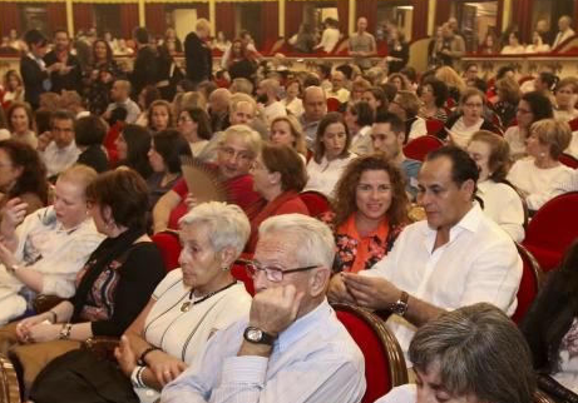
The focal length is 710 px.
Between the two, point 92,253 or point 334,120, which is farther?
point 334,120

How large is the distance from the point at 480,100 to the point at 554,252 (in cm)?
259

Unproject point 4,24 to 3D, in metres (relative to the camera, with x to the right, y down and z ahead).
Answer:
(-7.91, -4.85, 20.67)

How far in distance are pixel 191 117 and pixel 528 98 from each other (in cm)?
266

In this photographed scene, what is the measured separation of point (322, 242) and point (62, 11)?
820 inches

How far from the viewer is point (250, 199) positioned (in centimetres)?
404

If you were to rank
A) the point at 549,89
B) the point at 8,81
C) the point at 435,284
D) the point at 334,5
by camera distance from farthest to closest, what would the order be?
1. the point at 334,5
2. the point at 8,81
3. the point at 549,89
4. the point at 435,284

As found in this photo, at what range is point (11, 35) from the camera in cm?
1909

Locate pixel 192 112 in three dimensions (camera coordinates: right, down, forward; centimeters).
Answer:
(-75, -68, 571)

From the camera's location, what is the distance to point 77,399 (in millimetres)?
2139

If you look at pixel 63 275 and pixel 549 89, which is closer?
pixel 63 275

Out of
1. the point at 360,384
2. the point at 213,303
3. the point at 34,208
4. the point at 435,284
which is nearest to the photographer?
the point at 360,384

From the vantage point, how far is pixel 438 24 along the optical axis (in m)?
17.9

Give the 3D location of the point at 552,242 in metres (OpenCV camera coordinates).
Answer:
(1.35, 0.21, 3.63)

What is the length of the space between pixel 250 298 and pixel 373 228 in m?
1.10

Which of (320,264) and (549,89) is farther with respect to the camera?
(549,89)

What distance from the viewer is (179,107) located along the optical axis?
628cm

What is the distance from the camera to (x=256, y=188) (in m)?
3.96

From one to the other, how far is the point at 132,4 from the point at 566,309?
68.3ft

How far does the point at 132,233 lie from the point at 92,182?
1.36 feet

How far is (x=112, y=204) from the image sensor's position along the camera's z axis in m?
3.00

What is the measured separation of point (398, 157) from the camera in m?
5.01

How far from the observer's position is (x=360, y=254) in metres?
3.31
